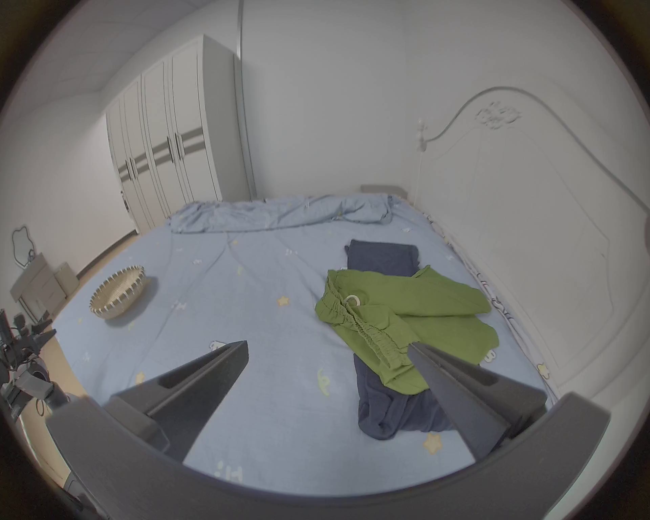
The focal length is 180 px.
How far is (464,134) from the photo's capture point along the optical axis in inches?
19.66

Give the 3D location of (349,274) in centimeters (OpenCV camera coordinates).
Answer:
(6.9, 3.8, 48.2)

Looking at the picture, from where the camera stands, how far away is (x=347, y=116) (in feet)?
4.274

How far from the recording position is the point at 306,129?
140.0 cm

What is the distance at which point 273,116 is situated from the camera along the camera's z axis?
1.339 metres

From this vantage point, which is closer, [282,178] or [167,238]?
[167,238]

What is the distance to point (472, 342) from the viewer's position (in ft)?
0.956

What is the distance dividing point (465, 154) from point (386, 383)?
836 mm

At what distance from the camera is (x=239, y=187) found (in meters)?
1.579

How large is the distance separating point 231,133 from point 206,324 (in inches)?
67.66

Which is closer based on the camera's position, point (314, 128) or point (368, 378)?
point (368, 378)

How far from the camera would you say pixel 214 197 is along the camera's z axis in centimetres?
132.7

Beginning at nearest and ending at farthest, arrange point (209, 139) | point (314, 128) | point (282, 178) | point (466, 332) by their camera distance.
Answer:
point (466, 332), point (209, 139), point (314, 128), point (282, 178)

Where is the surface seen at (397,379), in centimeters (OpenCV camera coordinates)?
(11.4, 18.6, 23.0)

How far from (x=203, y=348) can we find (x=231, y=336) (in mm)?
73

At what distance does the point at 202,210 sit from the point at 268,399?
124.7 centimetres

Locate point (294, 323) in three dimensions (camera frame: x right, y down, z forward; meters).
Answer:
(-0.070, 0.148, 0.394)

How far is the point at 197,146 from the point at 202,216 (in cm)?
67.4

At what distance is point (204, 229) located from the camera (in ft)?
2.834

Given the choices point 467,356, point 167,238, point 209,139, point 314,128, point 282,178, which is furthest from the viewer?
point 282,178

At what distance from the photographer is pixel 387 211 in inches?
35.87

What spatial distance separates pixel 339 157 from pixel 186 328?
1.714m

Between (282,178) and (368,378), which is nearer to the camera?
(368,378)
